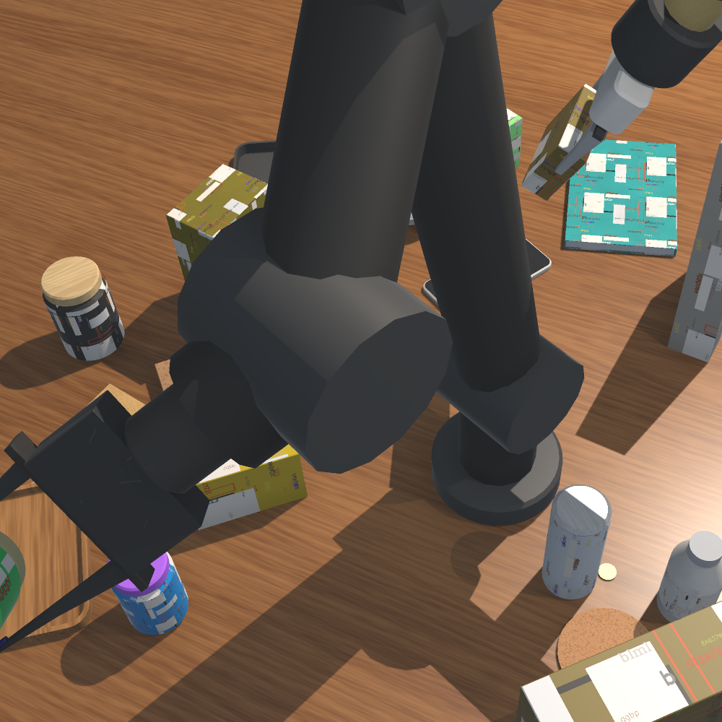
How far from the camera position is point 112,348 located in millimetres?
1244

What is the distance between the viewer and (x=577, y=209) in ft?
4.386

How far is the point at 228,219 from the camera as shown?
1133 millimetres

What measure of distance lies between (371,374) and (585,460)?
0.642 m

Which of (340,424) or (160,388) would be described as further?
(160,388)

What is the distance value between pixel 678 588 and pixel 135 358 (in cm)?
66.8

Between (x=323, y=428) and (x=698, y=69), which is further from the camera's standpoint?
(x=698, y=69)

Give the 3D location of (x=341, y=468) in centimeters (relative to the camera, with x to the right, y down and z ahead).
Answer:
(-1.0, 5.8, 56.3)

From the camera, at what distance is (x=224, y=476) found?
1.036 meters

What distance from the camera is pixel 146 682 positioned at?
3.260 feet

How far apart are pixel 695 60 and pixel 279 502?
0.592 meters

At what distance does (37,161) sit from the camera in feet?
4.890

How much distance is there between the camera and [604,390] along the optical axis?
1.172 meters

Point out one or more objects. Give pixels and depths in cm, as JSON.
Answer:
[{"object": "coin", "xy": [607, 572], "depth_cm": 103.1}, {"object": "jar", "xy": [81, 308], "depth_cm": 117.5}]

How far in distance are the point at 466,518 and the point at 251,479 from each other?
0.738 feet

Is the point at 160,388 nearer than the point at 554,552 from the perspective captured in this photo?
No

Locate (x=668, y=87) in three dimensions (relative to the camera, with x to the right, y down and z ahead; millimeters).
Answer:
(252, -225, 855)

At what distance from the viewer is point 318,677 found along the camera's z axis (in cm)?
98.5
